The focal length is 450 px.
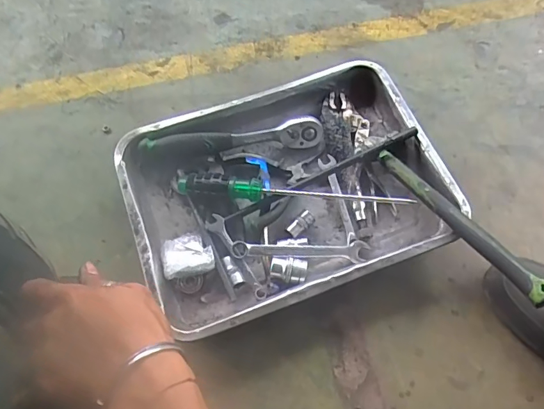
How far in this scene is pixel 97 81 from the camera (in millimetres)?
709

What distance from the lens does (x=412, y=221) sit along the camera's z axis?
581 millimetres

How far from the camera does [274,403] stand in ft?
1.65

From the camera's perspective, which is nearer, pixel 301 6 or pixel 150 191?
pixel 150 191

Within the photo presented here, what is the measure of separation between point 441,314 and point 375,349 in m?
0.09

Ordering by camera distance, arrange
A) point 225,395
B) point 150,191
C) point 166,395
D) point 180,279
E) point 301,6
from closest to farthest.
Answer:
point 166,395 < point 225,395 < point 180,279 < point 150,191 < point 301,6

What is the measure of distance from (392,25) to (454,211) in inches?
14.98

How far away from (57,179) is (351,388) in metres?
0.48

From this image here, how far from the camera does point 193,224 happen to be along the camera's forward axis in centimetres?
59.9

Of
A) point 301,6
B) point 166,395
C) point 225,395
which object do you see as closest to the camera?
point 166,395

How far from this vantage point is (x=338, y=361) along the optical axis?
0.52 metres

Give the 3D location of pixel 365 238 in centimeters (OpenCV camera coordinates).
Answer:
(11.8, 4.3, 56.5)

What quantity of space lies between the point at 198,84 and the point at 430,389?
0.53 meters

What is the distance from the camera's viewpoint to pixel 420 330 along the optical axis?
0.53m

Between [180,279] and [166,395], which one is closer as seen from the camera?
[166,395]

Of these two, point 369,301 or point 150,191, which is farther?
point 150,191

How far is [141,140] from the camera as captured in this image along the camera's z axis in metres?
0.60

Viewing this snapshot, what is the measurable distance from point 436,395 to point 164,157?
44.5 cm

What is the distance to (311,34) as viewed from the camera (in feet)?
2.39

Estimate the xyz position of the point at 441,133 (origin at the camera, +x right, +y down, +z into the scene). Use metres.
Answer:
(0.244, -0.102, 0.645)

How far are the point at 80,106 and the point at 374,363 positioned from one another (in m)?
0.56

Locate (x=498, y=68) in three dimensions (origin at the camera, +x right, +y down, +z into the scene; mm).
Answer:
(352, -211, 696)

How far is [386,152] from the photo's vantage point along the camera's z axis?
58.4 cm
